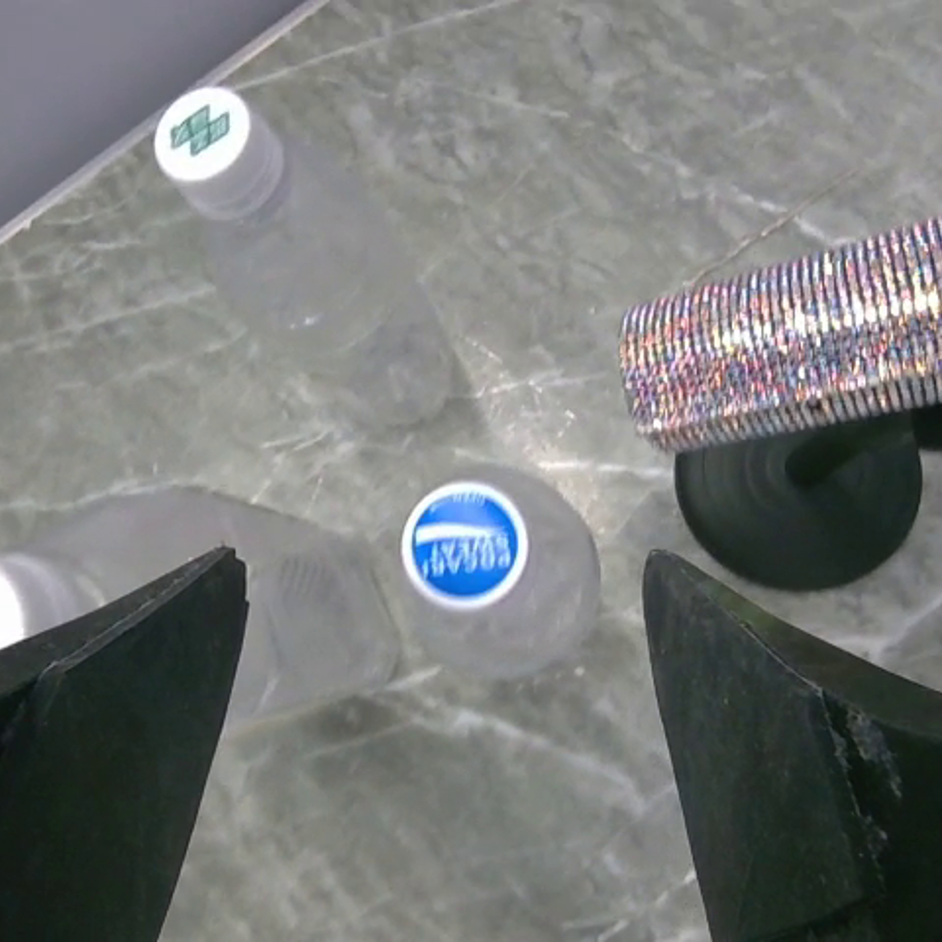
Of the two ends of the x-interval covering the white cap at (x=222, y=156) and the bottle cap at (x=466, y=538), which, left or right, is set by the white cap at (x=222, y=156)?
Left.
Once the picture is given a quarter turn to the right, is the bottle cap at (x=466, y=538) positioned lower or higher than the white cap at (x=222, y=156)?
Lower.
